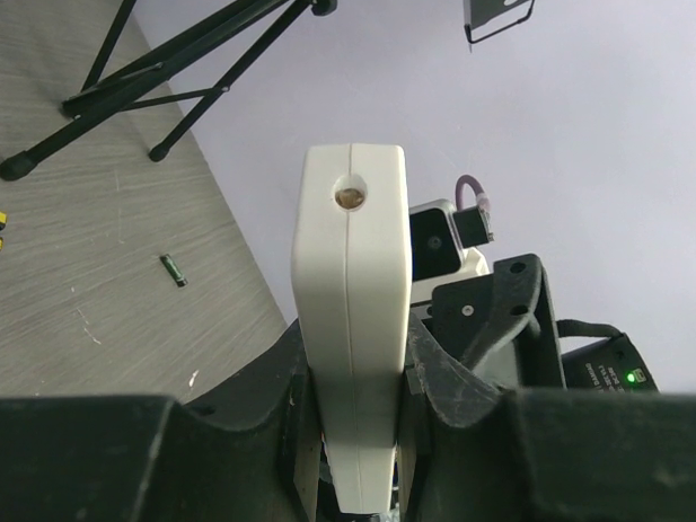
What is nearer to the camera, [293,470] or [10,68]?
[293,470]

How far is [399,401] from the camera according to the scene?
105 mm

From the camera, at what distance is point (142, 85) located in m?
0.432

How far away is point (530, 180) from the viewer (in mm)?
744

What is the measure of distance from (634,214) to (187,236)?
660 mm

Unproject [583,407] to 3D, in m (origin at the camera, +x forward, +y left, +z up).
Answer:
(0.033, -0.017, -0.010)

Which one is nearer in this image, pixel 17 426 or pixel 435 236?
pixel 17 426

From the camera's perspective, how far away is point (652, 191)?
72.1 centimetres

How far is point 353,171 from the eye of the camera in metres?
0.088

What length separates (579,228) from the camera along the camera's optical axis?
2.458 feet

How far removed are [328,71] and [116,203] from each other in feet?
1.248

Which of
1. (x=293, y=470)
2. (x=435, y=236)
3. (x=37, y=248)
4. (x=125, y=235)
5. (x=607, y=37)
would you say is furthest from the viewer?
(x=607, y=37)

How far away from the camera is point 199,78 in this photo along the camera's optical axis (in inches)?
30.68

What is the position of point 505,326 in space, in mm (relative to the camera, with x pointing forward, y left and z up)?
(200, -66, -27)

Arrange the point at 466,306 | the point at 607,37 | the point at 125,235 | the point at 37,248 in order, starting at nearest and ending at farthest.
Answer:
the point at 466,306
the point at 37,248
the point at 125,235
the point at 607,37

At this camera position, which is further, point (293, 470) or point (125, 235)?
point (125, 235)

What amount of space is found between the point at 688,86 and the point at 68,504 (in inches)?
34.24

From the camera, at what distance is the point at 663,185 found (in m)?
0.716

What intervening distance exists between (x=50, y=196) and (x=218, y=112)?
0.376m

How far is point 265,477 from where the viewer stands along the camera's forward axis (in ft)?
0.212

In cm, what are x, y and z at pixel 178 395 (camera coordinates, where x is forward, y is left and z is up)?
(51.5, 17.7, -14.0)

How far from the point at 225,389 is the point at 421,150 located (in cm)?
71.1

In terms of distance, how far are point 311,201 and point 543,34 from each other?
0.747m
